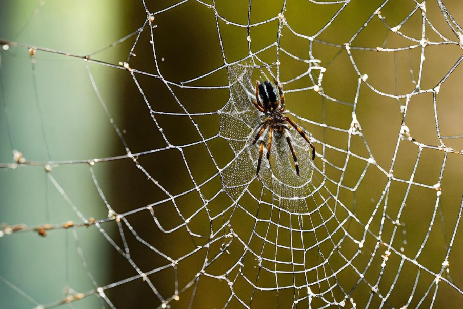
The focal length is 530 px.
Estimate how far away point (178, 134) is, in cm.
19.8
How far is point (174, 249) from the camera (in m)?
0.201
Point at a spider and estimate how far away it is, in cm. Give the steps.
Location: (275, 119)
Opposite edges: (263, 81), (297, 175)
Size in pixels = sqrt((297 - 263)^2 + (175 - 81)^2) = 100 px
Physical size: about 2.8 cm
Depth = focal length * physical size / size in pixels = 530 * 2.8 / 100 = 14.8 cm
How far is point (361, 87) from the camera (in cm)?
20.3
